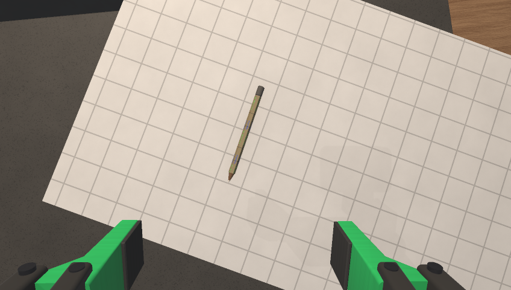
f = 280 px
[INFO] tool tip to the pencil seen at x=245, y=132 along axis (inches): 11
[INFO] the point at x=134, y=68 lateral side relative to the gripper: left
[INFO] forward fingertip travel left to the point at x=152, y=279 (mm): 232
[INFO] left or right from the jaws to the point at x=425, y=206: right
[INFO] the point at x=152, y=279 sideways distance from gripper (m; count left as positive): +0.12
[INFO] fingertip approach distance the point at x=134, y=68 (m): 0.31
